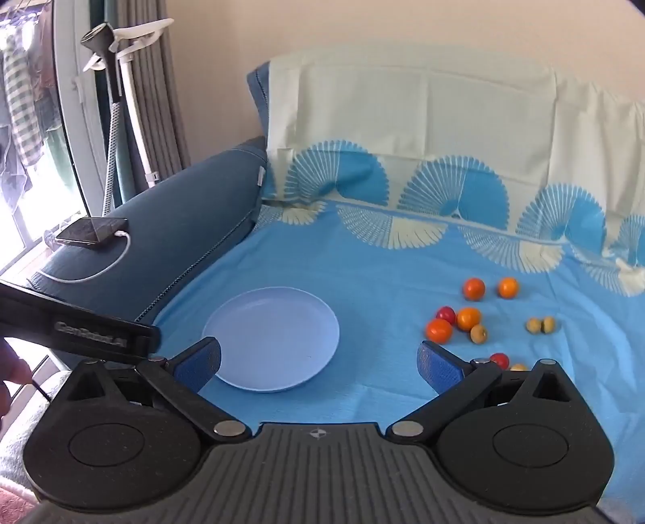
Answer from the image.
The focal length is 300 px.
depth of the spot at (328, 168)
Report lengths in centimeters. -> 68.1 cm
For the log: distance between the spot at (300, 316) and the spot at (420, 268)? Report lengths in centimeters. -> 24.4 cm
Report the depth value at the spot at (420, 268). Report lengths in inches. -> 21.2 in
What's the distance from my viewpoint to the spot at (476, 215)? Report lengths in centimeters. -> 62.4 cm
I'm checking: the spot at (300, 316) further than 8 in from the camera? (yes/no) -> Yes
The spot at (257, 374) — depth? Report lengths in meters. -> 0.367 m
